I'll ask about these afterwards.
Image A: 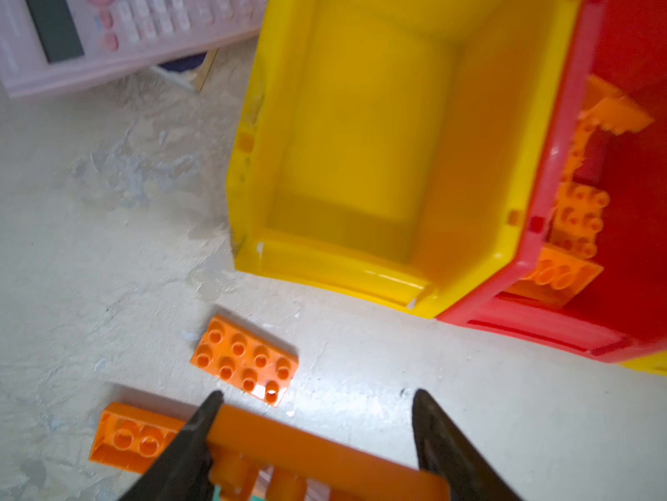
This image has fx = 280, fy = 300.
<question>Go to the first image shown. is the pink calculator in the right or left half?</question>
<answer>left</answer>
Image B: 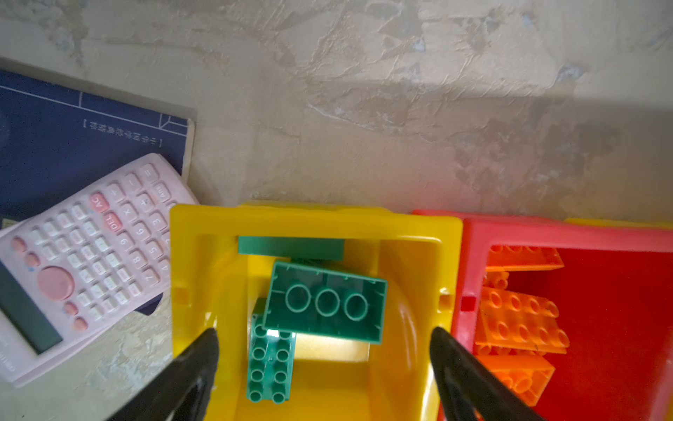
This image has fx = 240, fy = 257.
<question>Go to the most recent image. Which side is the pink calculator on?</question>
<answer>left</answer>
